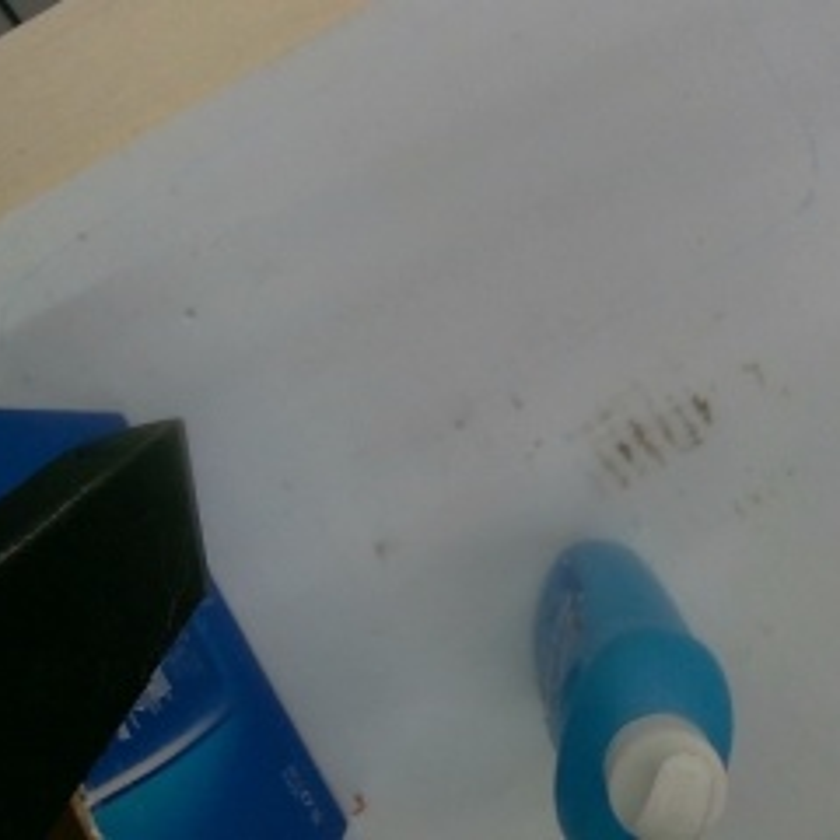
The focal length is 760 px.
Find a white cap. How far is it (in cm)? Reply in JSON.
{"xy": [663, 768], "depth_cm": 19.8}
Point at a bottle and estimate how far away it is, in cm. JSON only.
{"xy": [635, 687], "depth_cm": 22.6}
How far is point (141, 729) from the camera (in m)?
0.278
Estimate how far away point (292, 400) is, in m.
0.391
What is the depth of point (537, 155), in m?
0.388
